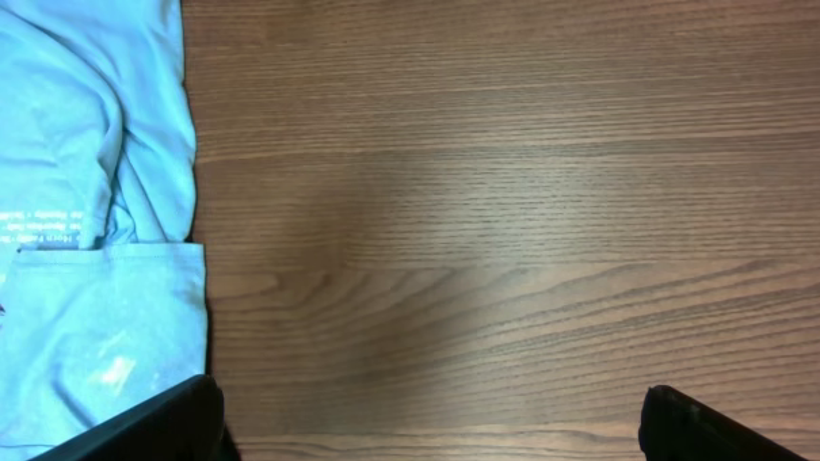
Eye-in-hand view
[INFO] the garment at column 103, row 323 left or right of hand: left
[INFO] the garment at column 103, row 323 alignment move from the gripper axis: 229 mm to the left, then 108 mm down
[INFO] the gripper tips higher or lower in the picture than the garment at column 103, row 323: lower
